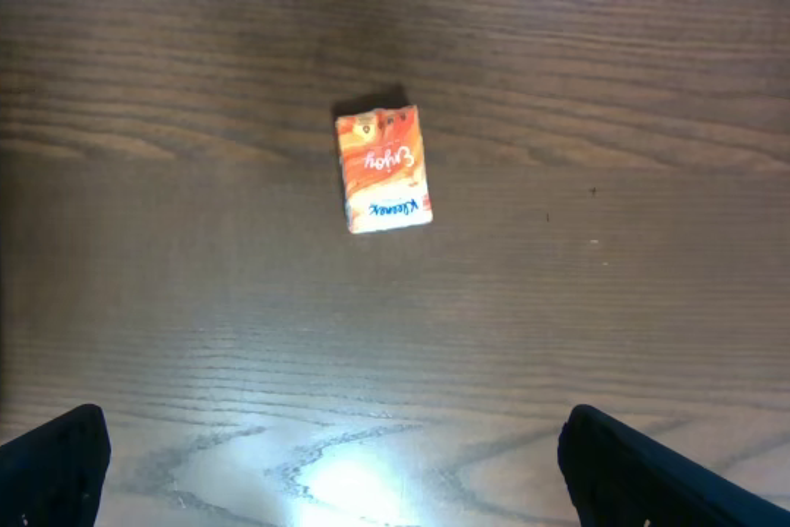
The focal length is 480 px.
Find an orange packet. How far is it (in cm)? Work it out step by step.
Position in the image: (379, 132)
Edge pixels: (375, 110), (390, 227)
Span in the image = √((390 − 375)² + (227 − 110)²) = 118 px
Physical span ≈ 7.4 cm
Distance = focal length × physical span ÷ span in the image = 480 × 7.4 ÷ 118 = 30.1 cm
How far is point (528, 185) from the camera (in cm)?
33.0
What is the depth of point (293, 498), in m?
0.33
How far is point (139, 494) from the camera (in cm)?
32.2
